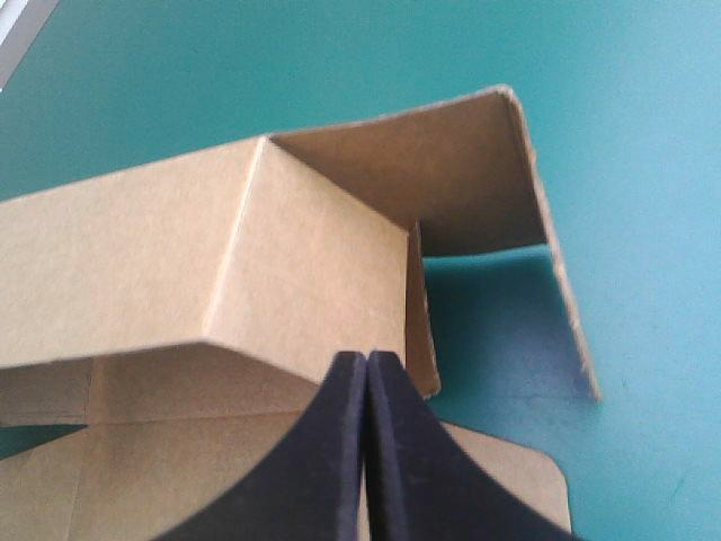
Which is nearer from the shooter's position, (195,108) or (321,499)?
(321,499)

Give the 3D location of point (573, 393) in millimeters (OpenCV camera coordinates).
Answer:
(126, 88, 330)

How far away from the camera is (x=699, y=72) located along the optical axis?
37.5 centimetres

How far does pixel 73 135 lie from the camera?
620 millimetres

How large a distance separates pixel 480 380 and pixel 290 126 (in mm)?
279

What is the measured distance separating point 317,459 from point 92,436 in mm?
438

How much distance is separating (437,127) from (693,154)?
20.9 centimetres

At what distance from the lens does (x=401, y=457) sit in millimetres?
79

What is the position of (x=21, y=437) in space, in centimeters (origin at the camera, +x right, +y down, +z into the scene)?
(-28.7, 16.4, 47.7)

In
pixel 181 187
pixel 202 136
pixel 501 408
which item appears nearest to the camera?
pixel 181 187

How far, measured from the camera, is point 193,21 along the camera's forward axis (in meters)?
0.62

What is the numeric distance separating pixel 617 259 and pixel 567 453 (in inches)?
4.78

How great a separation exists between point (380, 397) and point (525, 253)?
298 mm

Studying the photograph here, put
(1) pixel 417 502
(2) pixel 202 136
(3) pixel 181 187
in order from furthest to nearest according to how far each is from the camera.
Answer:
(2) pixel 202 136 → (3) pixel 181 187 → (1) pixel 417 502

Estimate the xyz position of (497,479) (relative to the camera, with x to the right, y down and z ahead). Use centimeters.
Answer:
(8.0, 13.7, 32.6)

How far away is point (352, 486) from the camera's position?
0.07 metres

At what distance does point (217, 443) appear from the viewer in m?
0.40

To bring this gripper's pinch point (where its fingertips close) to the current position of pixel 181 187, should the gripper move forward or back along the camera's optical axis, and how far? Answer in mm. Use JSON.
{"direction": "forward", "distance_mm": 132}

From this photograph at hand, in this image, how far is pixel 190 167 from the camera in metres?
0.26

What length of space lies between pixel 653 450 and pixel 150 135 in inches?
19.99

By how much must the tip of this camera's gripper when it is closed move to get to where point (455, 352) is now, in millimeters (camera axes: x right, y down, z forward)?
(62, 39, 243)

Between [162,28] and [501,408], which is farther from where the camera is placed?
[162,28]

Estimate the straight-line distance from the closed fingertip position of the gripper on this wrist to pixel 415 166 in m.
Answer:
0.17

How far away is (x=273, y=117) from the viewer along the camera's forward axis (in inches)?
20.17

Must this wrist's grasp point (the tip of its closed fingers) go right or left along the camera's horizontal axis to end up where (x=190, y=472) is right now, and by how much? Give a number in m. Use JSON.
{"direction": "left", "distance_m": 0.121}

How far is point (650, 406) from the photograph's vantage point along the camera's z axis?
313mm

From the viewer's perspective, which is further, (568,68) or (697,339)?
(568,68)
